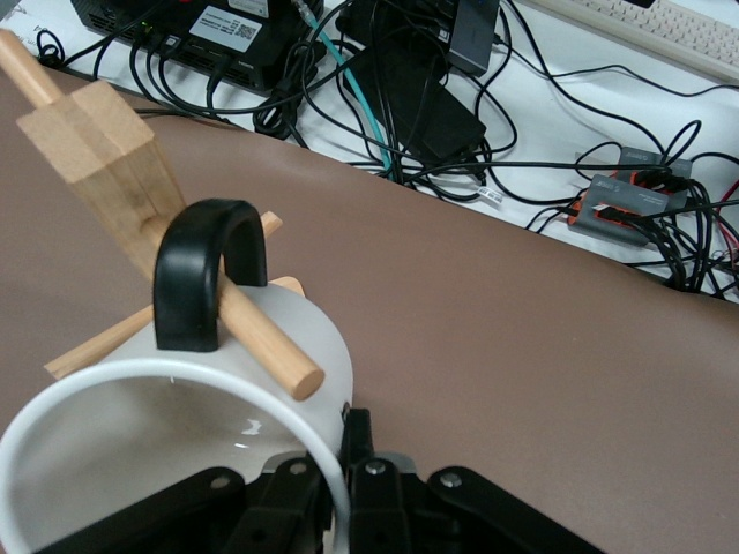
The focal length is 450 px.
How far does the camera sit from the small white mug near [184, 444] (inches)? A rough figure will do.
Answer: 7 inches
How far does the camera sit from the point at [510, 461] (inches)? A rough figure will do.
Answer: 17 inches
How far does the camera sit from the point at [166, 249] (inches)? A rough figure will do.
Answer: 4 inches
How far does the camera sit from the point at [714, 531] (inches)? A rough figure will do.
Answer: 17 inches
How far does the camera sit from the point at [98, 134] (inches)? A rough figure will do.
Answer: 4 inches
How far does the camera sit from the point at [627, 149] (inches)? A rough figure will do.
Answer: 22 inches
